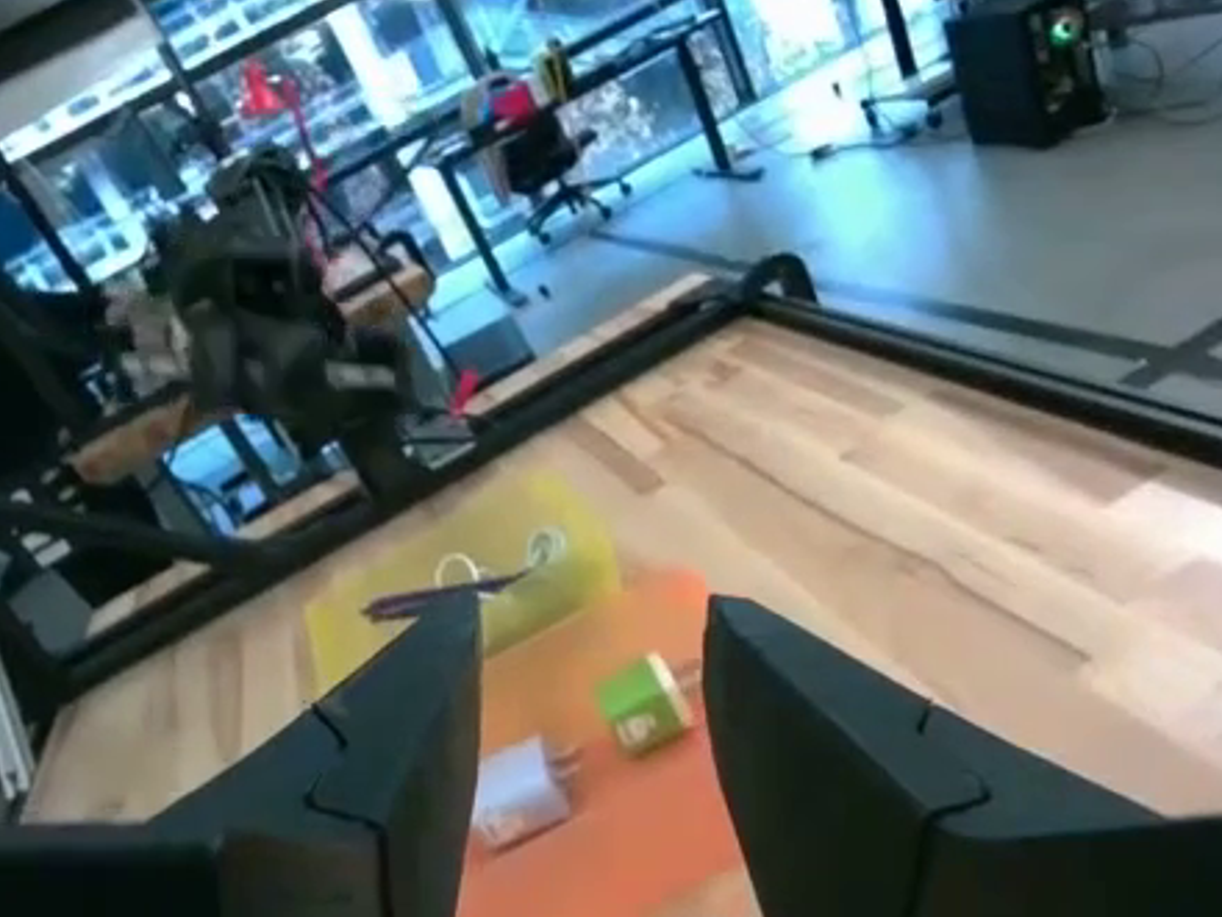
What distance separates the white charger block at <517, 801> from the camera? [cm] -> about 42.7 cm
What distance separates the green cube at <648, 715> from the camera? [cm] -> about 44.2 cm
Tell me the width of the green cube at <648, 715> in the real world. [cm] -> about 3.8 cm
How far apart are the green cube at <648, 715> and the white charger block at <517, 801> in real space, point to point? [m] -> about 0.075 m
